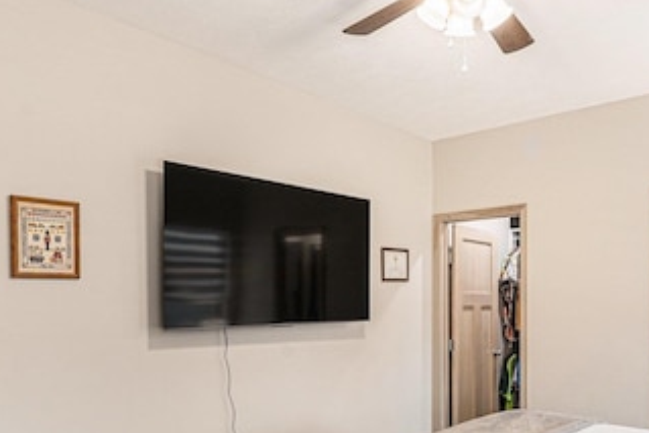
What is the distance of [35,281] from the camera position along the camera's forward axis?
257cm

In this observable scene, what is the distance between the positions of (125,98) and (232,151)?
0.59 m

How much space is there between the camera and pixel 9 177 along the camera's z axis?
2.57 meters

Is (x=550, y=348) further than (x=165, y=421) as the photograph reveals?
Yes

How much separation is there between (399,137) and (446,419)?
2114 millimetres

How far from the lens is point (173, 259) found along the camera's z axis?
2.88m

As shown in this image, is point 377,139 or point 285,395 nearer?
point 285,395

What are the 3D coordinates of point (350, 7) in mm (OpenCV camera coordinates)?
(137, -875, 2658)

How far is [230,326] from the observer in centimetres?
305

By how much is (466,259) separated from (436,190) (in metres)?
0.61

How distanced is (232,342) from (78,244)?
2.97 ft

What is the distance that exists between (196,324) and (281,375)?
2.31 feet

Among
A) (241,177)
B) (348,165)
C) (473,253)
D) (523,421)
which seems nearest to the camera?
(523,421)

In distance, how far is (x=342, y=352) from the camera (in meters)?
3.69

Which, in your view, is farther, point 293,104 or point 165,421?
point 293,104

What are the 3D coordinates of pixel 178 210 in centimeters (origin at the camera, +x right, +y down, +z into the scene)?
(-66, -1, 290)

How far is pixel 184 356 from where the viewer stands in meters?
2.95

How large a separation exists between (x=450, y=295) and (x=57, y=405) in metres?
2.72

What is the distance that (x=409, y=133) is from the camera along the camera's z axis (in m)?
4.32

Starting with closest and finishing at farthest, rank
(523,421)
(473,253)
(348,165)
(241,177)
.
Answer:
(523,421) < (241,177) < (348,165) < (473,253)

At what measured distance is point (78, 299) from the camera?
105 inches

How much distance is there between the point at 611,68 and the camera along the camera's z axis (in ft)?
9.92

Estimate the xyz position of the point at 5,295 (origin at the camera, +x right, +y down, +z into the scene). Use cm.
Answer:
(-123, 33, 249)
